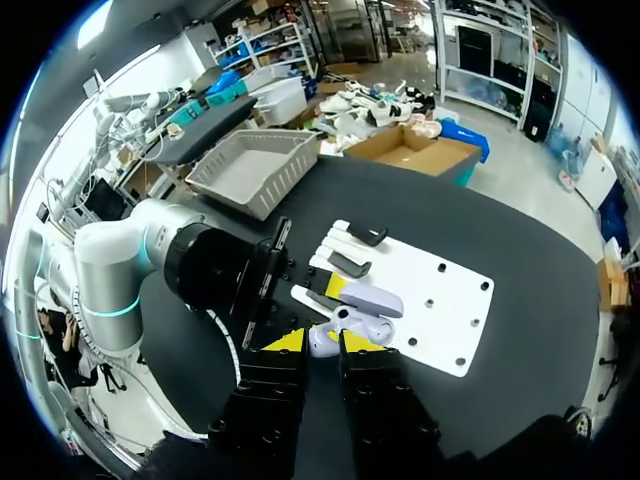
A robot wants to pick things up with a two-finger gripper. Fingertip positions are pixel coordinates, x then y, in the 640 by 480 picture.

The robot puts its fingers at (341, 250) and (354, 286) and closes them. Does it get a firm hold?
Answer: Yes

